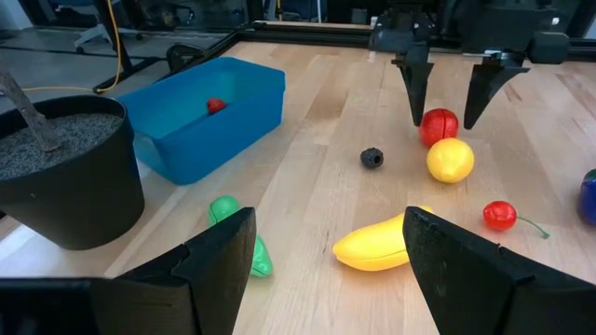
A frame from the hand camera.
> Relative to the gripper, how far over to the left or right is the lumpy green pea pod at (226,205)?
Left by 74 mm.
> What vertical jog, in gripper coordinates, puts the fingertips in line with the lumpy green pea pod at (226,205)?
Down by 61 mm.
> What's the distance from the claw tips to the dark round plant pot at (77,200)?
About 209 mm.
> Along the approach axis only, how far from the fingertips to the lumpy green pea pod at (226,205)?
About 136 mm.
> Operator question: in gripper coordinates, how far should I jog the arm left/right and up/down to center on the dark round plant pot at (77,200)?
Left by 176 mm / down by 41 mm.
